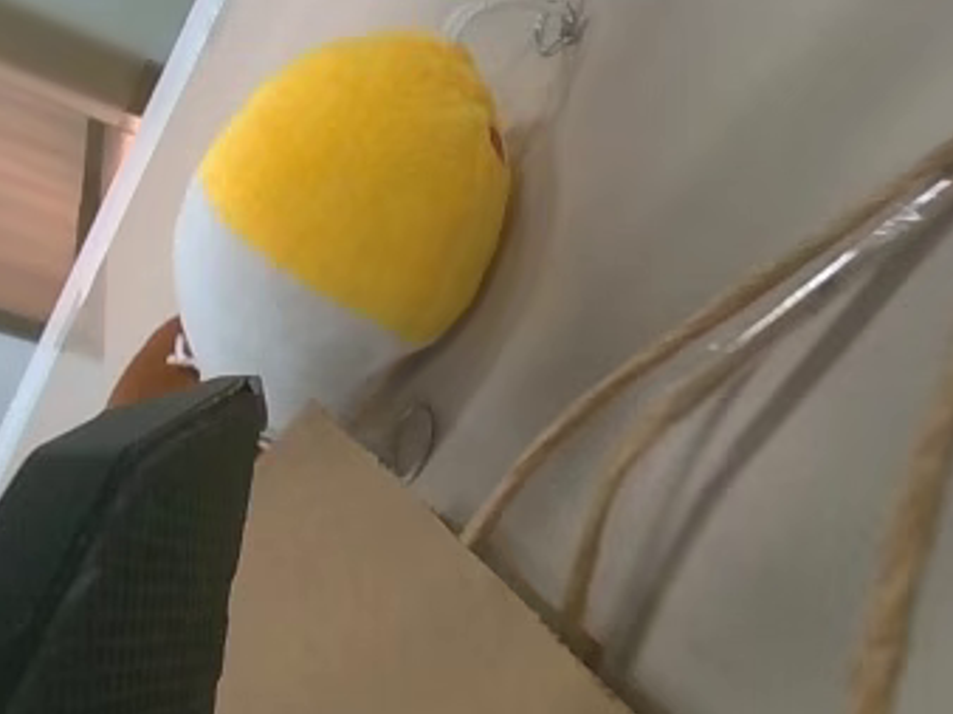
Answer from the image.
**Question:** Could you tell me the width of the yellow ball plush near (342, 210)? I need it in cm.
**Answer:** 8.5 cm

